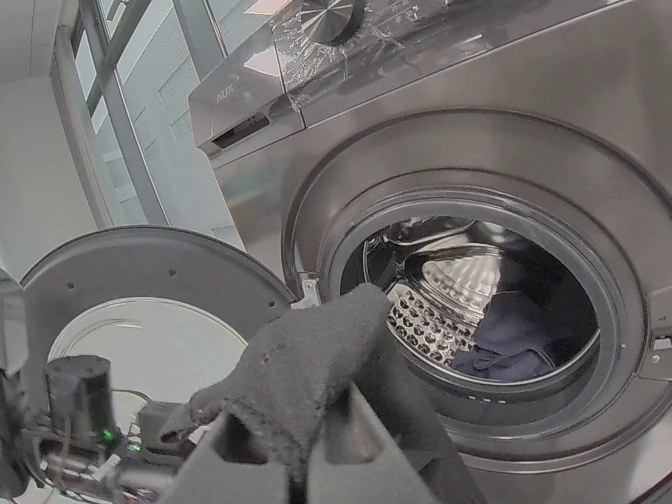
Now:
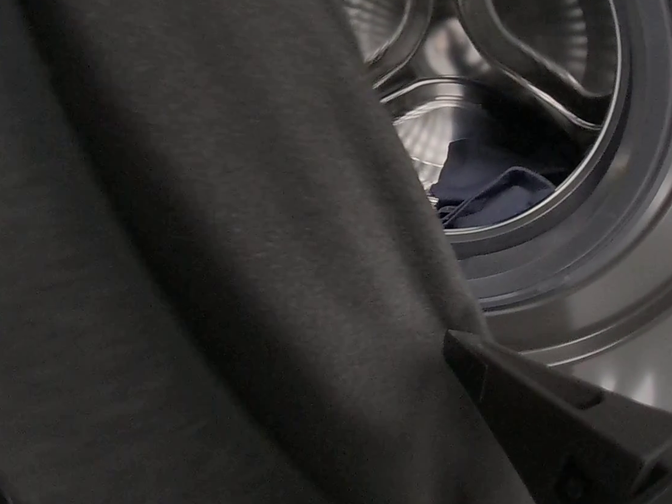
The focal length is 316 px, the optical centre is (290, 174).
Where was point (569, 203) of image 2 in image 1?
[558, 385]
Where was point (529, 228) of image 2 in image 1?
[530, 396]
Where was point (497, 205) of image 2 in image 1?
[518, 366]
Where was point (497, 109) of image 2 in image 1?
[534, 267]
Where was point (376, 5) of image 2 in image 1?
hidden
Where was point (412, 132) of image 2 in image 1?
[465, 272]
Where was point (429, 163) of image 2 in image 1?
[476, 299]
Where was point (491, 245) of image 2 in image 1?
[506, 400]
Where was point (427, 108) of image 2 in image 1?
[479, 258]
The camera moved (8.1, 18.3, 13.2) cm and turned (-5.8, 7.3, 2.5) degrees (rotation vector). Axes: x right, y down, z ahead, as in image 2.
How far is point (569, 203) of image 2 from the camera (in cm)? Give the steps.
In image 1: (558, 385)
Lens distortion: too large to triangulate
Estimated depth ≈ 17.7 cm
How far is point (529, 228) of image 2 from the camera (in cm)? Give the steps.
In image 1: (530, 396)
Lens distortion: too large to triangulate
Estimated depth ≈ 19.9 cm
